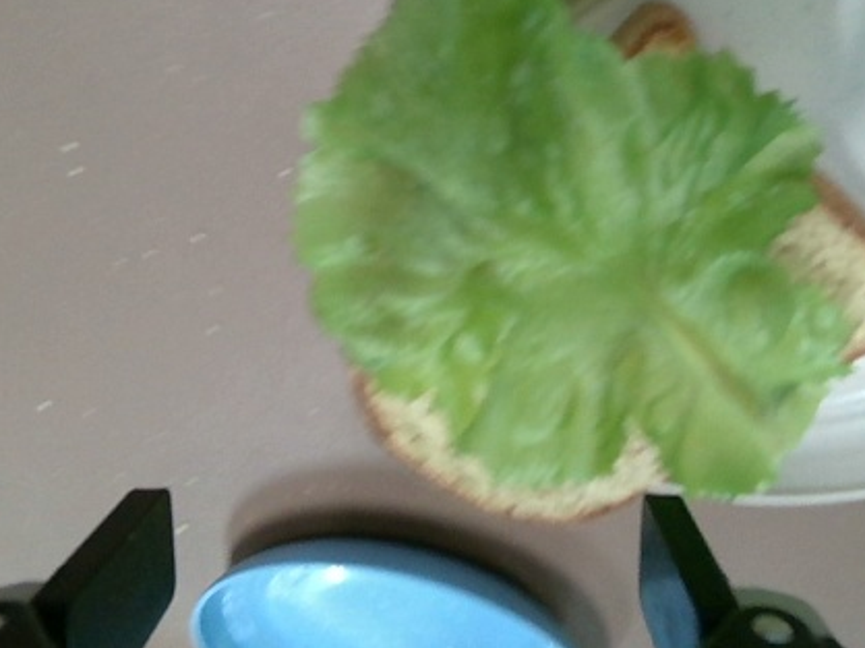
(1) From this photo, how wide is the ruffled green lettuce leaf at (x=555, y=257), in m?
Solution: About 0.104 m, judging by the image.
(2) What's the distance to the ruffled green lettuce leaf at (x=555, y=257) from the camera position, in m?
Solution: 0.131 m or so.
